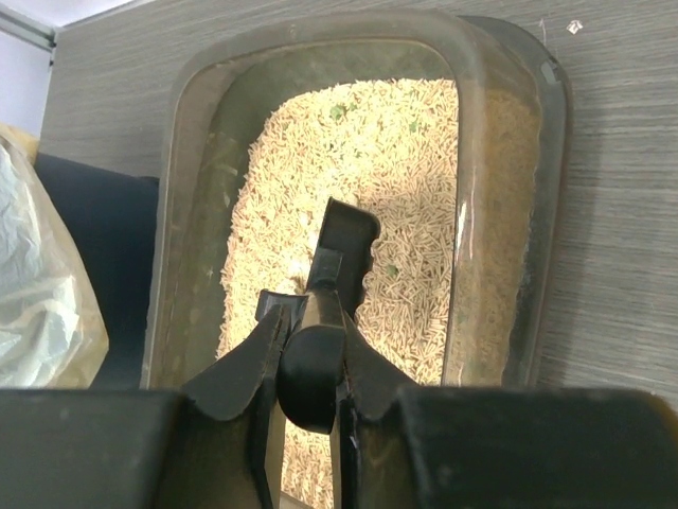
**Question:** If I'm looking through this camera, how far away is the surface at <618, 154>?
[a] 10.0 inches [b] 4.8 inches [c] 2.3 inches [d] 1.1 inches
**Answer:** a

**Question:** Is the surface at <670, 175> or the surface at <500, 360> the nearer one?
[a] the surface at <500, 360> [b] the surface at <670, 175>
**Answer:** a

**Question:** Which one is less deep in the scene, the surface at <244, 333> or the surface at <416, 228>?
[a] the surface at <416, 228> [b] the surface at <244, 333>
**Answer:** a

